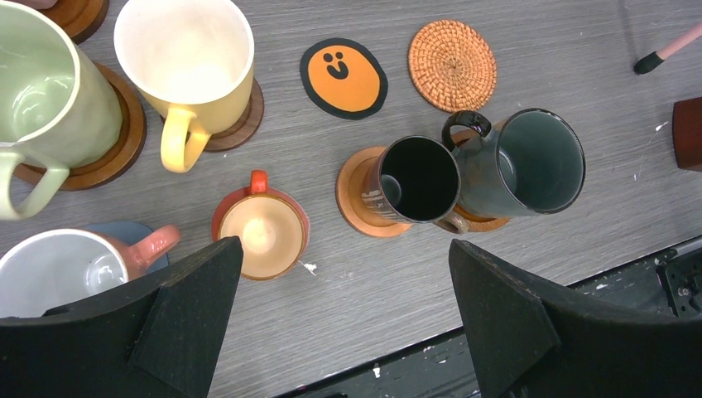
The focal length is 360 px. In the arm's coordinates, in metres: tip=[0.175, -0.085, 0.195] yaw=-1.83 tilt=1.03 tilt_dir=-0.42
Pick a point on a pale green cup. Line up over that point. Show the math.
Pale green cup: pixel (37, 50)
Where the gripper would land: (303, 246)
Offset right in the image ≈ -0.181 m
Offset up in the image ≈ 0.130 m
Image right, in the arm's axes = (cos(yaw), sin(yaw)) = (cos(-1.83), sin(-1.83)) = (-0.256, -0.967)
Image up, in the arm's axes = (-sin(yaw), cos(yaw)) = (0.967, -0.256)
Move = offset right × image right + offset up × image up = -0.181 × (-0.256, -0.967) + 0.130 × (0.967, -0.256) = (0.172, 0.142) m
Goal = tip + move = (0.175, -0.085) + (0.172, 0.142) = (0.347, 0.057) m
Distance to move = √(0.172² + 0.142²) = 0.223 m
Lined up before the move (within 0.02 m)? 0.223 ≥ 0.02, so no
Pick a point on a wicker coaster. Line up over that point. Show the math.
Wicker coaster: pixel (452, 60)
Where the gripper would land: (303, 246)
Offset right in the image ≈ 0.165 m
Offset up in the image ≈ 0.203 m
Image right, in the arm's axes = (cos(yaw), sin(yaw)) = (cos(-1.83), sin(-1.83)) = (-0.256, -0.967)
Image up, in the arm's axes = (-sin(yaw), cos(yaw)) = (0.967, -0.256)
Move = offset right × image right + offset up × image up = 0.165 × (-0.256, -0.967) + 0.203 × (0.967, -0.256) = (0.154, -0.212) m
Goal = tip + move = (0.175, -0.085) + (0.154, -0.212) = (0.329, -0.297) m
Distance to move = √(0.154² + (-0.212)²) = 0.262 m
Lined up before the move (within 0.02 m)? 0.262 ≥ 0.02, so no
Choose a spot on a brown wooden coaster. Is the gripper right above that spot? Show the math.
Brown wooden coaster: pixel (93, 174)
Where the gripper would land: (303, 246)
Offset right in the image ≈ -0.164 m
Offset up in the image ≈ 0.058 m
Image right, in the arm's axes = (cos(yaw), sin(yaw)) = (cos(-1.83), sin(-1.83)) = (-0.256, -0.967)
Image up, in the arm's axes = (-sin(yaw), cos(yaw)) = (0.967, -0.256)
Move = offset right × image right + offset up × image up = -0.164 × (-0.256, -0.967) + 0.058 × (0.967, -0.256) = (0.098, 0.144) m
Goal = tip + move = (0.175, -0.085) + (0.098, 0.144) = (0.273, 0.059) m
Distance to move = √(0.098² + 0.144²) = 0.174 m
Lined up (within 0.02 m)? 0.174 ≥ 0.02, so no
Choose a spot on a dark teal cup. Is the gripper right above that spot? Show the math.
Dark teal cup: pixel (522, 159)
Where the gripper would land: (303, 246)
Offset right in the image ≈ 0.226 m
Offset up in the image ≈ 0.089 m
Image right, in the arm's axes = (cos(yaw), sin(yaw)) = (cos(-1.83), sin(-1.83)) = (-0.256, -0.967)
Image up, in the arm's axes = (-sin(yaw), cos(yaw)) = (0.967, -0.256)
Move = offset right × image right + offset up × image up = 0.226 × (-0.256, -0.967) + 0.089 × (0.967, -0.256) = (0.028, -0.241) m
Goal = tip + move = (0.175, -0.085) + (0.028, -0.241) = (0.203, -0.326) m
Distance to move = √(0.028² + (-0.241)²) = 0.243 m
Lined up (within 0.02 m)? 0.243 ≥ 0.02, so no
